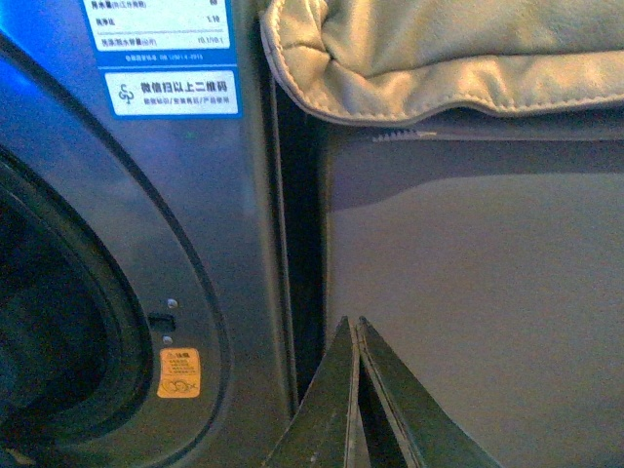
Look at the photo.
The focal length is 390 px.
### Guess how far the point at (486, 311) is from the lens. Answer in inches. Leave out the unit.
10.7

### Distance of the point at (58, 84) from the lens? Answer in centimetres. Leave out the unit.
18.6

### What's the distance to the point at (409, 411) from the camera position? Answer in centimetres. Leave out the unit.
6.7

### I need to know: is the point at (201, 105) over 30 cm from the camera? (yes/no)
no

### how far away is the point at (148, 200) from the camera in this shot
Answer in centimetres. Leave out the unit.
22.1

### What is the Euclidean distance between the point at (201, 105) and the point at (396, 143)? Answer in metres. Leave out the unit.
0.107

